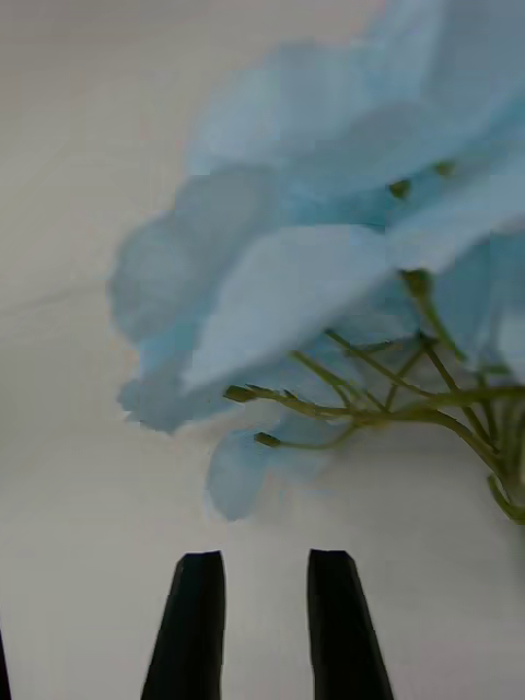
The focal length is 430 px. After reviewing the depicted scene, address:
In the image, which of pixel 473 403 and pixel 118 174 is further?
pixel 118 174

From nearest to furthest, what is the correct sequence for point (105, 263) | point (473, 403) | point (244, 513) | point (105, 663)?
1. point (473, 403)
2. point (244, 513)
3. point (105, 263)
4. point (105, 663)

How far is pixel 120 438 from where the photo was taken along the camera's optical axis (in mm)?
201

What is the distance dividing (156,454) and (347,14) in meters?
0.17

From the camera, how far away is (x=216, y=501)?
6.89 inches

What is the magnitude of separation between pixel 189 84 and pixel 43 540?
24.6cm

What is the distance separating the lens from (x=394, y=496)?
0.449ft

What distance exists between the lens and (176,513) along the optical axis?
187 millimetres

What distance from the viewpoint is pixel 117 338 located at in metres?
0.20

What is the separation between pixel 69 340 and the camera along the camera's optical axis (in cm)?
21.4

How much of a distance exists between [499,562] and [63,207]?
22.5cm

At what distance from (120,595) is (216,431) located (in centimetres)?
11.3

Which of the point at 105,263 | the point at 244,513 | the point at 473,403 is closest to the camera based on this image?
the point at 473,403

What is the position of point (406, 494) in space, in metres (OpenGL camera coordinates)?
(0.047, -0.045, -0.135)

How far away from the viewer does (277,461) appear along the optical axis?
158 mm

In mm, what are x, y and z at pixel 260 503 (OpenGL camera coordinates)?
(2, -58, -164)

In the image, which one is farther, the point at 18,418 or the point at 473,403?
the point at 18,418

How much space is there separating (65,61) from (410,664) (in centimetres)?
28.0

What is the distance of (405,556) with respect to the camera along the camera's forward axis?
0.14m

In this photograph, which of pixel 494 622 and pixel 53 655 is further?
pixel 53 655

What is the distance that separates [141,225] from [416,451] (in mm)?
137

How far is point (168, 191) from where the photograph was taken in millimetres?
172

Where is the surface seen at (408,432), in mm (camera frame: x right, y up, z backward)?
(47, -25, -133)
